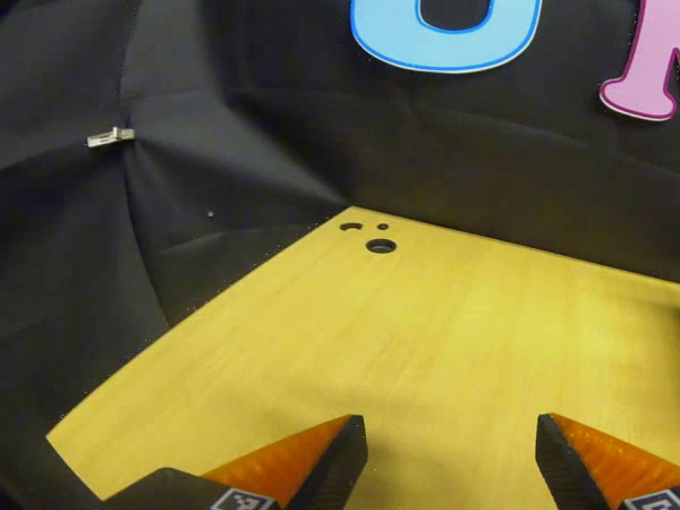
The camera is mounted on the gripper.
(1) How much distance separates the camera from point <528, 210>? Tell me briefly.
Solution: The camera is 548 millimetres from point <528, 210>.
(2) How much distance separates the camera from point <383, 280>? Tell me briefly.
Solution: The camera is 555 millimetres from point <383, 280>.
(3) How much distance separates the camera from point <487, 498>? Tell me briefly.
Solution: The camera is 226 millimetres from point <487, 498>.
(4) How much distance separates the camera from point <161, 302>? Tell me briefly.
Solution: The camera is 794 millimetres from point <161, 302>.
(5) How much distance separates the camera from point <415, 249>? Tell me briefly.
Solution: The camera is 645 millimetres from point <415, 249>.
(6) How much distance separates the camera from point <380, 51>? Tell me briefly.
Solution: The camera is 487 millimetres from point <380, 51>.
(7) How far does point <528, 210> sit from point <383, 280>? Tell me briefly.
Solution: The distance is about 282 millimetres.
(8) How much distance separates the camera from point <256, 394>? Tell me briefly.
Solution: Roughly 357 millimetres.
